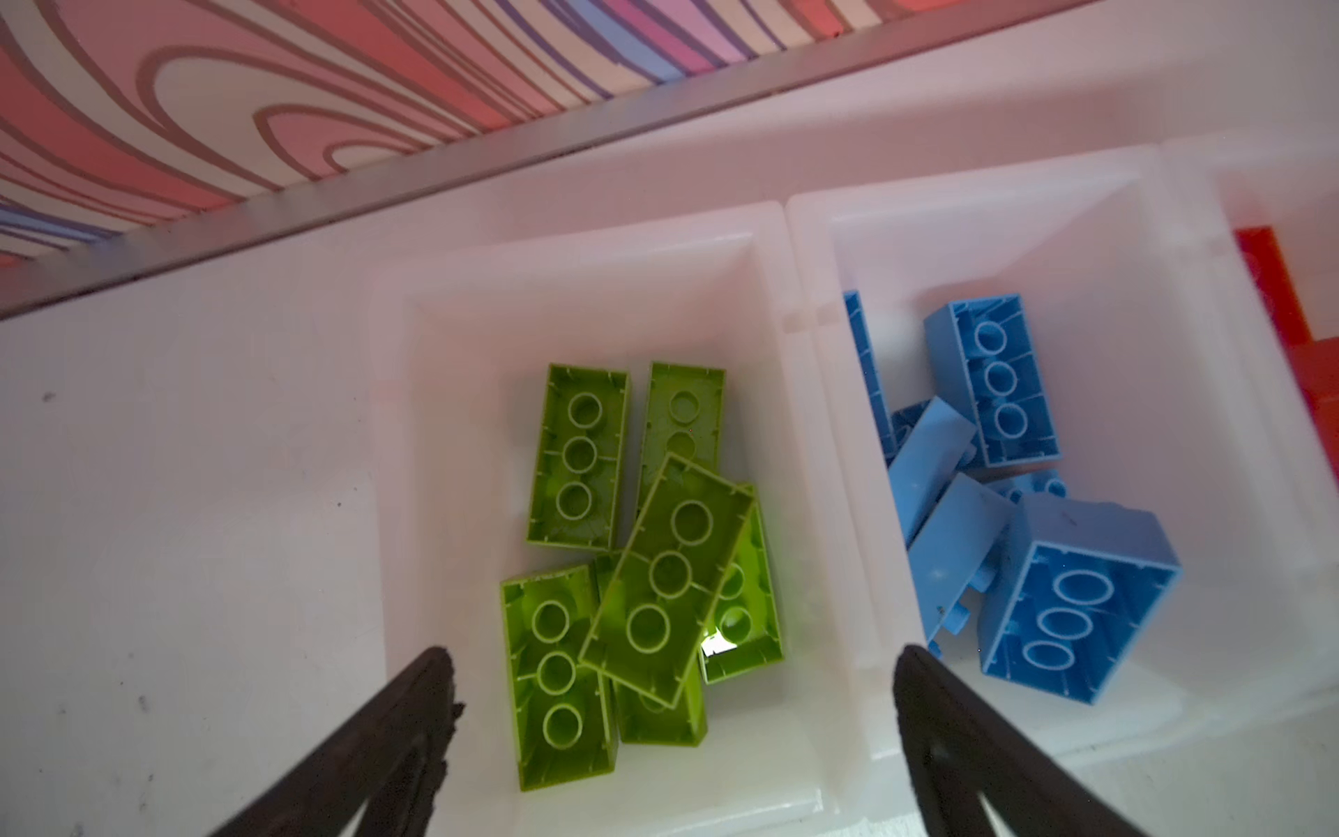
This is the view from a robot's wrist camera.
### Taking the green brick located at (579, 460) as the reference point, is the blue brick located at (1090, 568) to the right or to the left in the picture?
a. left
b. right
b.

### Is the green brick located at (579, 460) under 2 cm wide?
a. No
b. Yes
a.

